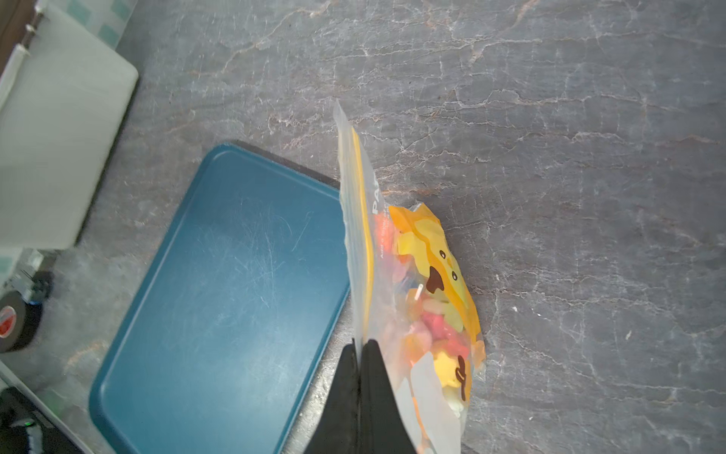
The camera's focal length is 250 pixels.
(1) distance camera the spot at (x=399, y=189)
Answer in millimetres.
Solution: 296 mm
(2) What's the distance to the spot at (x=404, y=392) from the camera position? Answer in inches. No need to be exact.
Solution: 5 in
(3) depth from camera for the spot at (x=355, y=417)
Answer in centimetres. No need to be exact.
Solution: 7 cm
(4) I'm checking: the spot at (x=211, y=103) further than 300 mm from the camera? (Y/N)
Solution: Y
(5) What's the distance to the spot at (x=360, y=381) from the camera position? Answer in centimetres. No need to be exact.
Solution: 8 cm
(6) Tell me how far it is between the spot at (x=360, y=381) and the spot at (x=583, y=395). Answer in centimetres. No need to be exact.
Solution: 26 cm
